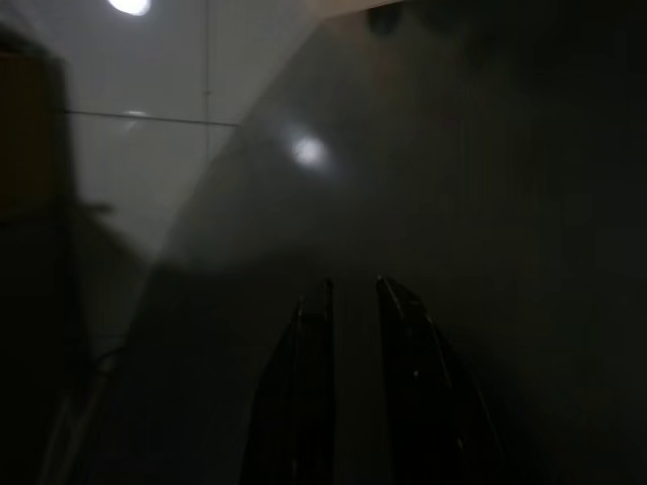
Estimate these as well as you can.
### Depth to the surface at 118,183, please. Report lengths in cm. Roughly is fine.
83

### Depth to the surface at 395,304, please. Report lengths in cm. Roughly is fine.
10

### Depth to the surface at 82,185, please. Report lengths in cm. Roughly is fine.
82

